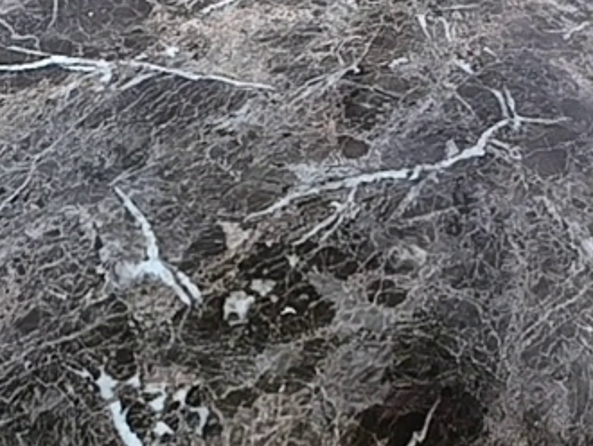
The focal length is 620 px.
### The point at 403,360 further away than the point at 559,2? Return a boolean.
false

### Give me the depth of the point at 318,211.
Somewhere near 30.1 cm.

### Say which is more distant from the camera: the point at 209,146 or the point at 525,119.
Looks like the point at 525,119.

